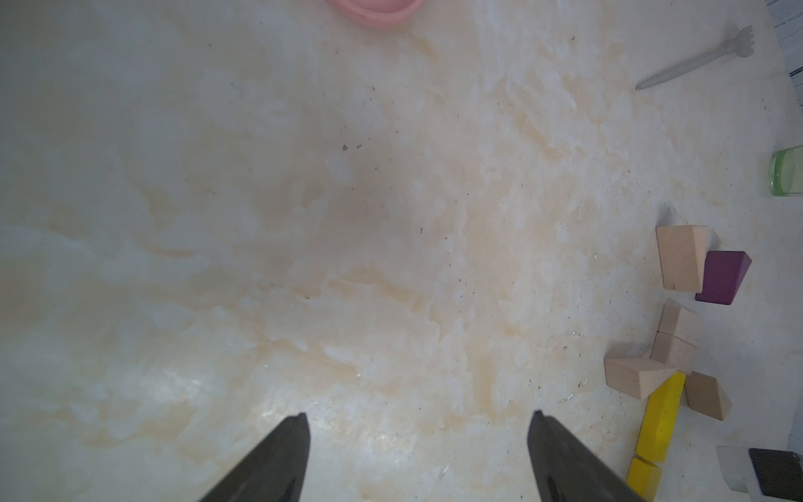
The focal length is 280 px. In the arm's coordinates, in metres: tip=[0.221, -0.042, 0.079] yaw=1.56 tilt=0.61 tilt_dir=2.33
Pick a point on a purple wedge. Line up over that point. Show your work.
Purple wedge: at (721, 277)
Going straight down, the gripper lands at: (353, 350)
Offset right in the picture ~ 0.398 m
Offset up in the picture ~ 0.017 m
Picture right, in the arm's axes = (cos(yaw), sin(yaw)) = (cos(1.56), sin(1.56)) = (0.011, 1.000)
Picture up, in the arm's axes = (-sin(yaw), cos(yaw)) = (-1.000, 0.011)
Move = offset right * picture right + offset up * picture up = 0.398 * (0.011, 1.000) + 0.017 * (-1.000, 0.011) = (-0.013, 0.398) m
Target = tip + move = (0.221, -0.042) + (-0.013, 0.398) = (0.208, 0.356) m
Length of the move = sqrt((-0.013)**2 + 0.398**2) = 0.398 m
Already lined up (within 0.02 m)? 0.398 >= 0.02, so no
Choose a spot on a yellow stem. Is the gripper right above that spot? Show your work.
Yellow stem: at (661, 417)
Going straight down, the gripper lands at: (353, 350)
Offset right in the picture ~ 0.300 m
Offset up in the picture ~ -0.107 m
Picture right, in the arm's axes = (cos(yaw), sin(yaw)) = (cos(1.56), sin(1.56)) = (0.011, 1.000)
Picture up, in the arm's axes = (-sin(yaw), cos(yaw)) = (-1.000, 0.011)
Move = offset right * picture right + offset up * picture up = 0.300 * (0.011, 1.000) + (-0.107) * (-1.000, 0.011) = (0.110, 0.299) m
Target = tip + move = (0.221, -0.042) + (0.110, 0.299) = (0.331, 0.257) m
Length of the move = sqrt(0.110**2 + 0.299**2) = 0.319 m
Lined up (within 0.02 m)? 0.319 >= 0.02, so no
